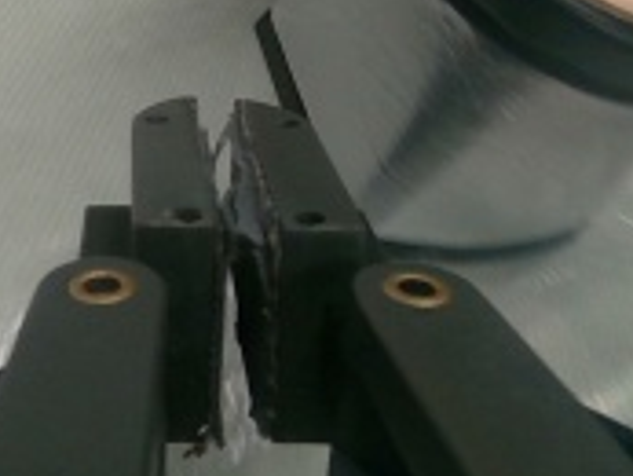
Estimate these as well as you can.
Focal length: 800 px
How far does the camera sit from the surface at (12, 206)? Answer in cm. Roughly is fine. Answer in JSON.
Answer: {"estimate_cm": 30}
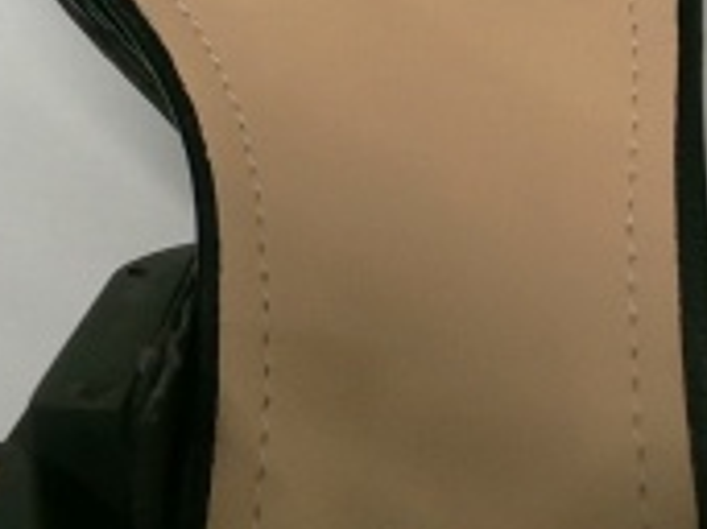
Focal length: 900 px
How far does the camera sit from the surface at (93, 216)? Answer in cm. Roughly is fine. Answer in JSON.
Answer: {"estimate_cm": 19}
